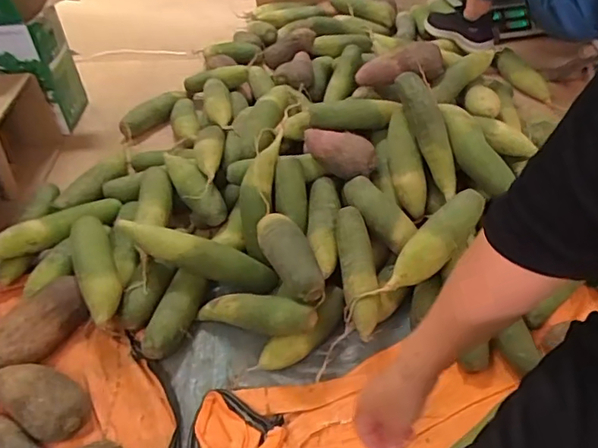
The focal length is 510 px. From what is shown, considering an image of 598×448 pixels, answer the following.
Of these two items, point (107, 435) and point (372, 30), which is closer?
point (107, 435)

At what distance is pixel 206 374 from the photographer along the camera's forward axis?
2.528 ft

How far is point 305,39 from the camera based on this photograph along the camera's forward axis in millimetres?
1364

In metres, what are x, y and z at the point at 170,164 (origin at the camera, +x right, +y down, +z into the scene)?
(-0.238, -0.114, 0.996)

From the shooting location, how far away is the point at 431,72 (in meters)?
0.94

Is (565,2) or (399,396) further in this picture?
(565,2)

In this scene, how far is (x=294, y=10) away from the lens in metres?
1.58

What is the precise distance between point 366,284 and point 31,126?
0.81 metres

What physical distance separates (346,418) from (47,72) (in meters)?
0.91

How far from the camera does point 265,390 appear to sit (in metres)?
0.74

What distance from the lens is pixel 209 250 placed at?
0.83 m

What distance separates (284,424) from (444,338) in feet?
1.12

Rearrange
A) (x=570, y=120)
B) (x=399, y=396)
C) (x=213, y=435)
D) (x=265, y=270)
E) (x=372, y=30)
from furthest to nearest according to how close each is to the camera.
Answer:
1. (x=372, y=30)
2. (x=265, y=270)
3. (x=213, y=435)
4. (x=399, y=396)
5. (x=570, y=120)

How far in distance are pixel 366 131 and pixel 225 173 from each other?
27.3 cm

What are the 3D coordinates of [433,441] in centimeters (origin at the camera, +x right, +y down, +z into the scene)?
(17.9, 28.7, 66.9)

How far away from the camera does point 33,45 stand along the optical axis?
1073 millimetres

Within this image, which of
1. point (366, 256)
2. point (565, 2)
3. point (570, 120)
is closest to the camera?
point (570, 120)

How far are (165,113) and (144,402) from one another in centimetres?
72.6

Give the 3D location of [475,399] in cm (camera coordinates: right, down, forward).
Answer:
(24.8, 24.6, 70.2)

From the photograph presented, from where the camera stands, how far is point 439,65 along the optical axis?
3.125ft

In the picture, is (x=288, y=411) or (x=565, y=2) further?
(x=565, y=2)

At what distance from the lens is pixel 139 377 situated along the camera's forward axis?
0.76 metres

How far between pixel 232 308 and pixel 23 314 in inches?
11.66
